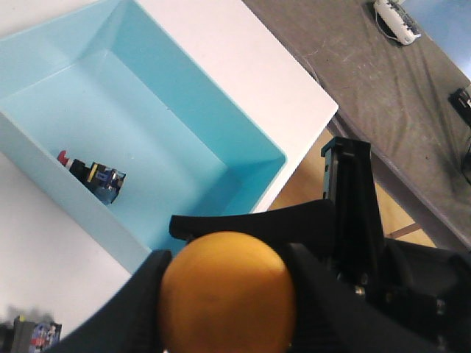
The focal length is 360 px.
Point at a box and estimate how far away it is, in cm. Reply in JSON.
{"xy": [98, 86], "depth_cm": 50.4}
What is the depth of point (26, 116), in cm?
43.5
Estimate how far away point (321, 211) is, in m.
0.168
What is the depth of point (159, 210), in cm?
47.7
